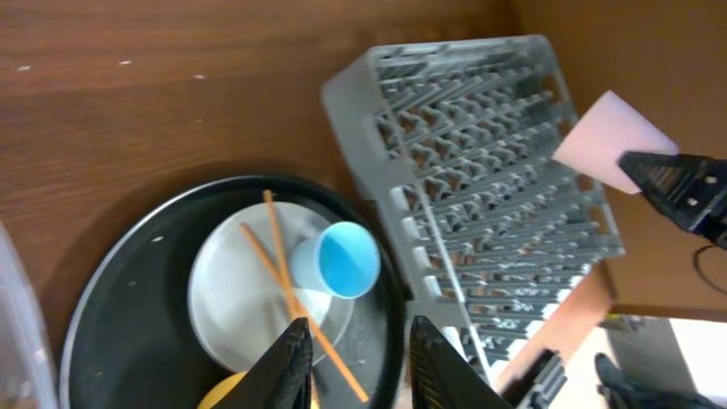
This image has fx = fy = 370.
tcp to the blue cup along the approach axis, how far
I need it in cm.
27.2cm

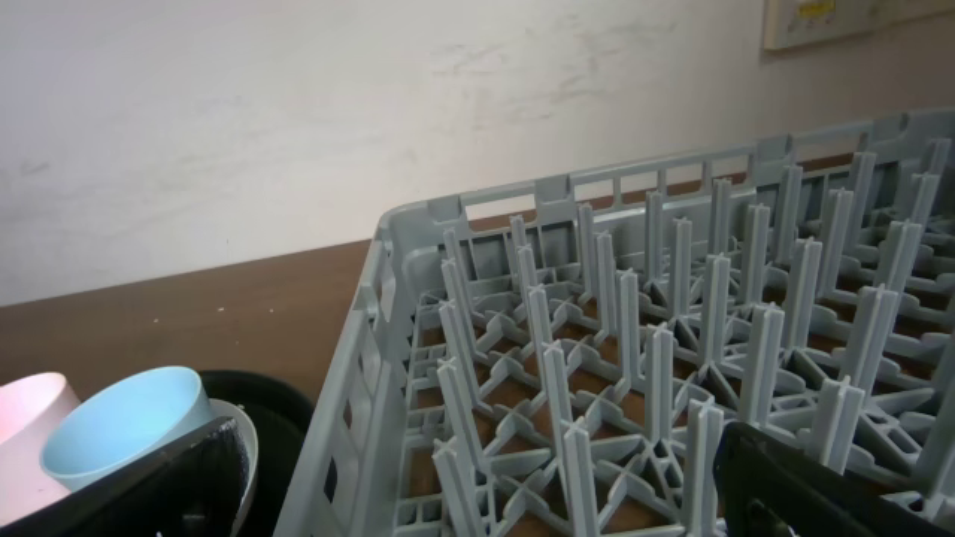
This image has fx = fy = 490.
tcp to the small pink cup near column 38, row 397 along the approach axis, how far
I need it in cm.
16.5cm

